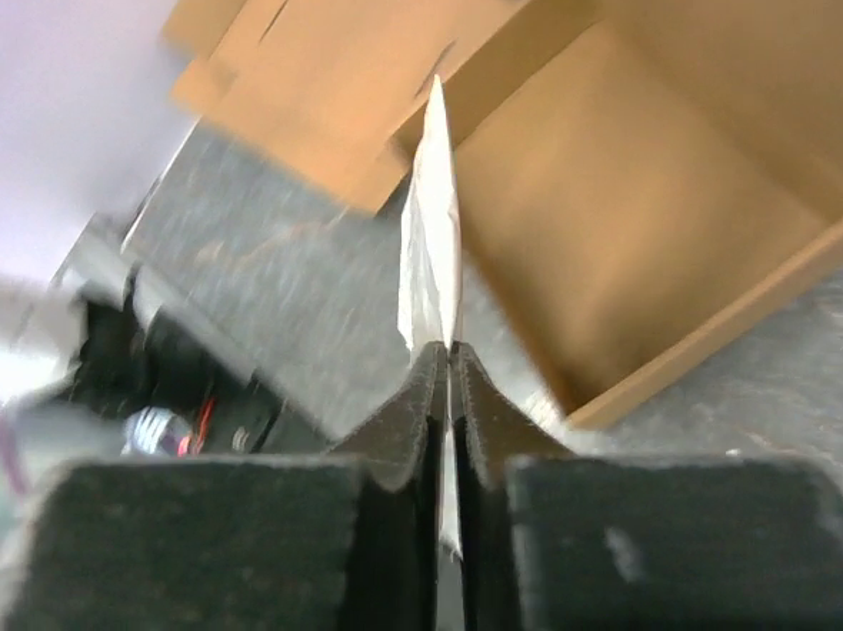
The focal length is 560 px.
**How far must the jaws travel forward to reach the level of the white paper sheet @ (432, 233)? Measure in centimeters. Number only.**
3.4

**Tell me the sideways distance I'd have to cover to line up with the white paper sheet @ (432, 233). Measure in centimeters.**
0.4 left

